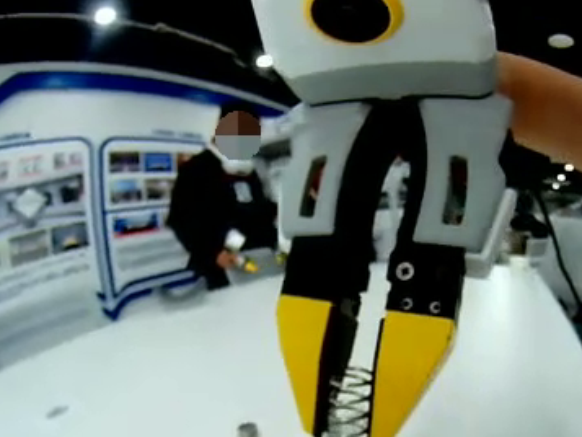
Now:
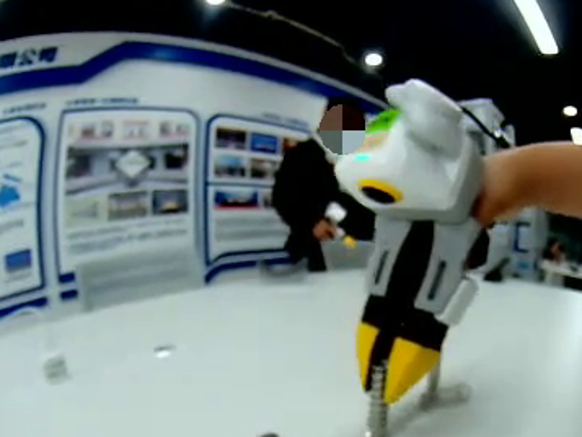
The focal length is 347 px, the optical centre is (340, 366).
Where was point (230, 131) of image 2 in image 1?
[123, 154]
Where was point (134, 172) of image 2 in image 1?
[31, 211]
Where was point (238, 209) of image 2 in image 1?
[138, 235]
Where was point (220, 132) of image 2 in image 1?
[114, 157]
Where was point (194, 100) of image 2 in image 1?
[86, 126]
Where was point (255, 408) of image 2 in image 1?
out of view
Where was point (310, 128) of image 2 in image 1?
[204, 139]
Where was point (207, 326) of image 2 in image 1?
[102, 374]
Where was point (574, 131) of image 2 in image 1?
hidden
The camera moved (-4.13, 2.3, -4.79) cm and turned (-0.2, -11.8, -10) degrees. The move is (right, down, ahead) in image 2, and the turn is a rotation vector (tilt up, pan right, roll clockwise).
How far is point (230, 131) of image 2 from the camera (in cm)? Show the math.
Same point in image 1: (123, 154)
Lens distortion: too large to triangulate
Depth by eye ≈ 190.4 cm
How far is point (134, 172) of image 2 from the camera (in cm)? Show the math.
Same point in image 1: (31, 211)
Lens distortion: too large to triangulate
Depth by eye ≈ 155.3 cm
